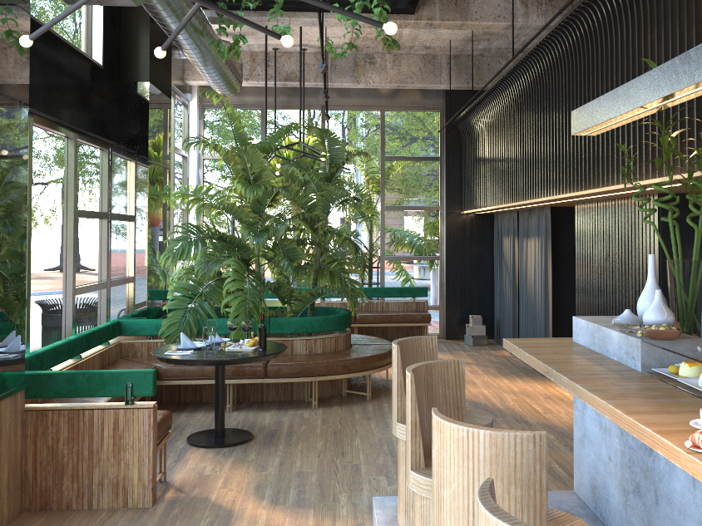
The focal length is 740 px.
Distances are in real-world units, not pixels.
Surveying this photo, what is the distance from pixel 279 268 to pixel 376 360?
2.01 m

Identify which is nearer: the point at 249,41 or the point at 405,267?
the point at 249,41

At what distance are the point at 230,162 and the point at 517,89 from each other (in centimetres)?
330

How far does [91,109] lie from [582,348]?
4.91 m

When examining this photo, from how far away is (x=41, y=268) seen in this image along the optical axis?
6.14 metres

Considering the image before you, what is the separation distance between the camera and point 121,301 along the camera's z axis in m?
7.75

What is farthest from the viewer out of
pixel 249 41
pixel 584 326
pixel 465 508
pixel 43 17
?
pixel 249 41

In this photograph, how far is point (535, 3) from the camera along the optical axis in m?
7.71

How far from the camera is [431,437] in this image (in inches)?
133

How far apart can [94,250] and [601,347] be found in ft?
17.2

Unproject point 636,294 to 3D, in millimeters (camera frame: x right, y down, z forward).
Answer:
(2428, 271, 6162)

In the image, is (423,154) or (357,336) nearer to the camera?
(357,336)

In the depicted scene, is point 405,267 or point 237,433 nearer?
point 237,433

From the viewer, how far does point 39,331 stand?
6144mm

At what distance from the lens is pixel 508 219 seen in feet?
34.7

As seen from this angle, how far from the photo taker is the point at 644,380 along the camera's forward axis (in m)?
3.25

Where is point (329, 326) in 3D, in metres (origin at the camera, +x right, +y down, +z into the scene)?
(-0.21, 0.66, 7.82)

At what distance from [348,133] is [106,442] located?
314 inches

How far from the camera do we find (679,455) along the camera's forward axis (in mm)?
2234

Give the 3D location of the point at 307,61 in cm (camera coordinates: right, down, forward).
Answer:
(-66, -305, 1102)

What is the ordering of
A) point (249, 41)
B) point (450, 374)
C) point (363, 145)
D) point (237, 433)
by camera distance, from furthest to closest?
point (363, 145), point (249, 41), point (237, 433), point (450, 374)

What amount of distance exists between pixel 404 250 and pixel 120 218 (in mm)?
5409

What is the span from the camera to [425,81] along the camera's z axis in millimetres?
11065
